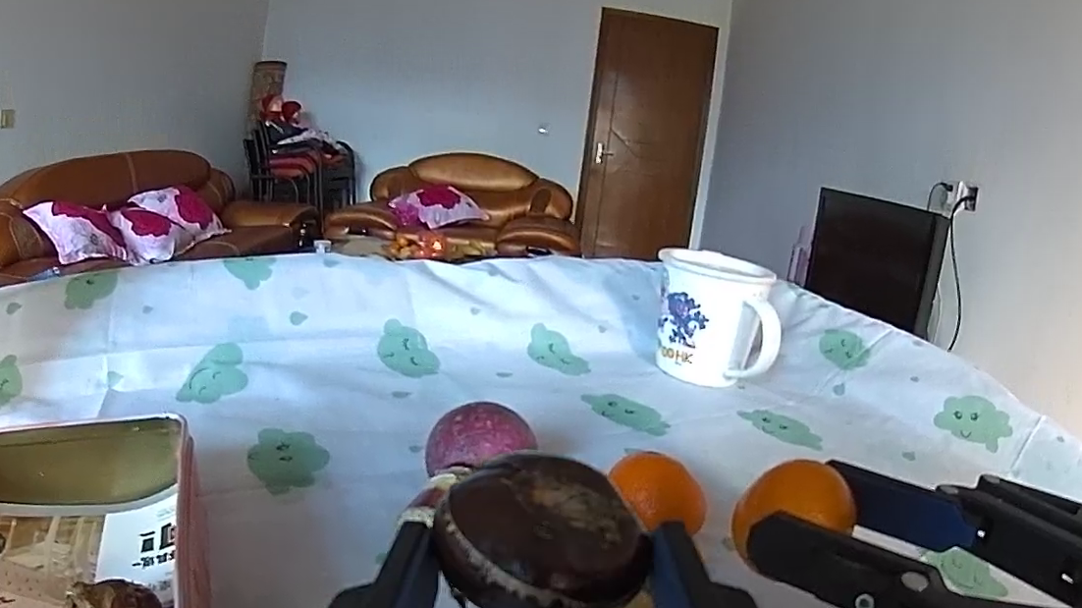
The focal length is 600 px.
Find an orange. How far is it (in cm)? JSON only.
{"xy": [660, 486], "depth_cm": 25.1}
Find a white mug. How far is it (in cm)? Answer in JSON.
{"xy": [715, 304], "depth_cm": 44.6}
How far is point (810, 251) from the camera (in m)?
2.015
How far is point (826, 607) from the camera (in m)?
0.231
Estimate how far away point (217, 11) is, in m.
3.076
